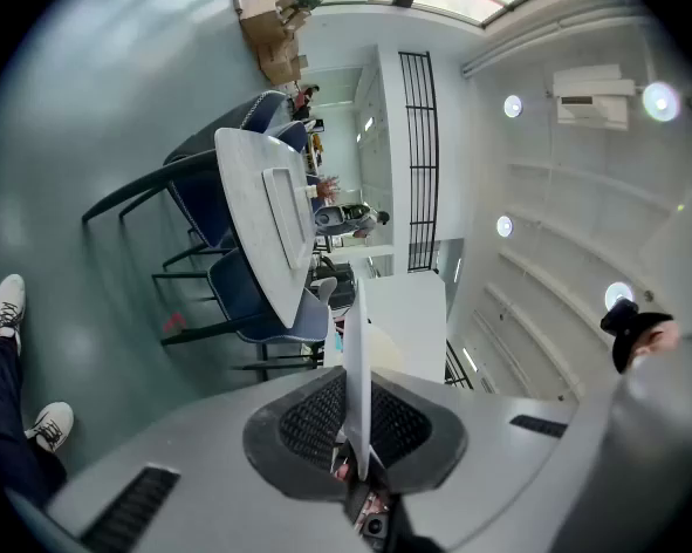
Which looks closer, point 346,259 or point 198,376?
point 198,376

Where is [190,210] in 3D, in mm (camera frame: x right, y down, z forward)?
(-553, -237, 492)

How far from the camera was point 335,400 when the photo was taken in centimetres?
8.8

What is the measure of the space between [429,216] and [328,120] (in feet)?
15.657

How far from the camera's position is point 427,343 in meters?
3.062

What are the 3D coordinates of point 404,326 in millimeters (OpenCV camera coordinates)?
(1199, 1023, 3457)

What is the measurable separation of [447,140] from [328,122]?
159.53 inches

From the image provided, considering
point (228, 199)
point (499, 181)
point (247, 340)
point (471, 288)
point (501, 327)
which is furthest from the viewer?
point (471, 288)

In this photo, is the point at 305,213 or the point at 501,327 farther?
the point at 501,327

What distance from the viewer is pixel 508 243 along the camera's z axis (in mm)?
3867

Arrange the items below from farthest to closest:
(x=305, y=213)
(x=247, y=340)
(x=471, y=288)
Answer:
(x=471, y=288)
(x=305, y=213)
(x=247, y=340)

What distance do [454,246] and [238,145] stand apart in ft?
19.925

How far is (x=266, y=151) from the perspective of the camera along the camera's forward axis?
0.515 metres

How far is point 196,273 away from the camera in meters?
0.603

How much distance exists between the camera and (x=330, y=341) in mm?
1351

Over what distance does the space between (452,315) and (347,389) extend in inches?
280.57

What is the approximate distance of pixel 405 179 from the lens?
3.939m

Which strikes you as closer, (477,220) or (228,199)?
(228,199)

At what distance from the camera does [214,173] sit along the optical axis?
314 millimetres

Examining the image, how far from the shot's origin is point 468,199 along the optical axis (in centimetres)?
406.9

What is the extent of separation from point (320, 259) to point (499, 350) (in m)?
5.930

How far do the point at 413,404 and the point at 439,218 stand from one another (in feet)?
17.511

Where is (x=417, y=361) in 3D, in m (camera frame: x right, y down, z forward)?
(1.256, 1.498, 2.817)
